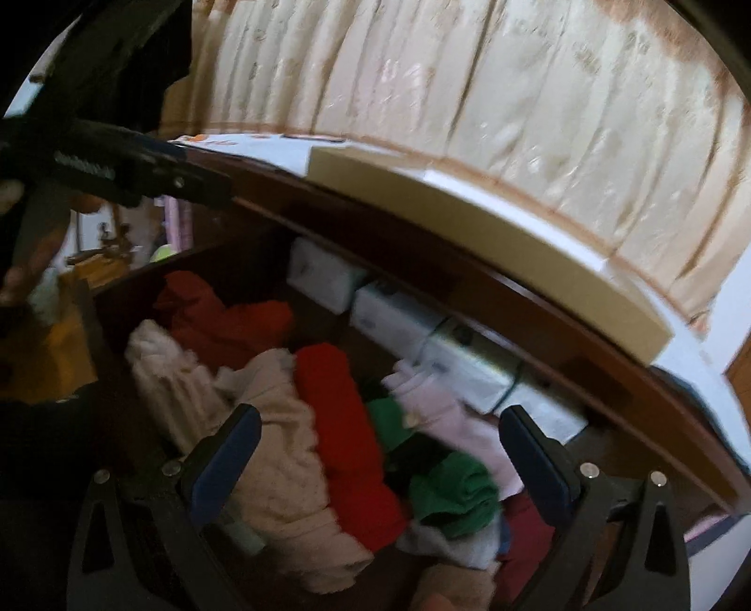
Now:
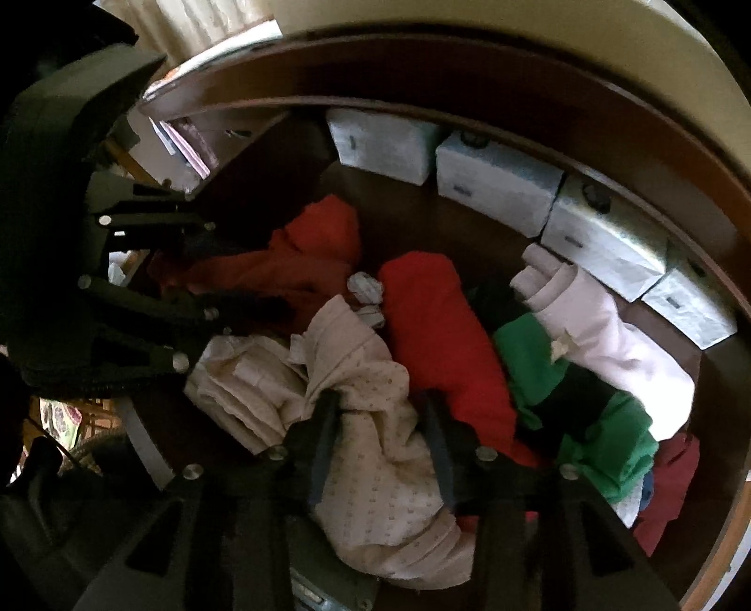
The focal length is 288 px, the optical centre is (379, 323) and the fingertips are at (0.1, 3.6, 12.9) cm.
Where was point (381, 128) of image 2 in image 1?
[326, 264]
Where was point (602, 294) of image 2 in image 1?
[449, 390]
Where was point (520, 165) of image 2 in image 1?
[412, 310]
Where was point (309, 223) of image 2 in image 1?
[261, 308]
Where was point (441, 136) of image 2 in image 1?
[364, 282]
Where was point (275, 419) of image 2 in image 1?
[206, 420]
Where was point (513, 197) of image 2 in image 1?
[402, 332]
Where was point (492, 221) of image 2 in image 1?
[382, 349]
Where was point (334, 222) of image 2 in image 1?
[277, 315]
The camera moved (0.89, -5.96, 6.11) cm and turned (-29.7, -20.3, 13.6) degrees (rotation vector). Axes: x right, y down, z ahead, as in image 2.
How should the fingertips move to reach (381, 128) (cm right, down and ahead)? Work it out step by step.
In image 1: (326, 264)
Lens distortion: too large to triangulate
Estimated depth ≈ 18.4 cm
Right of the camera ≈ 0.2 cm
Down from the camera ≈ -15.0 cm
From the fingertips = (right, down, depth) - fingertips = (0.2, -15.0, 18.4) - (0.1, 3.6, 12.9) = (0.1, -18.6, 5.5) cm
Between the fingers? no
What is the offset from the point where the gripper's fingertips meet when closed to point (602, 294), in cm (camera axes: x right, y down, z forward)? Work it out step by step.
In image 1: (449, 390)
Lens distortion: too large to triangulate
Estimated depth ≈ 11.3 cm
Right of the camera ≈ 11.3 cm
Down from the camera ≈ -1.5 cm
From the fingertips = (right, down, depth) - fingertips = (11.3, -1.5, 11.3) - (0.1, 3.6, 12.9) = (11.2, -5.1, -1.6) cm
Between the fingers? no
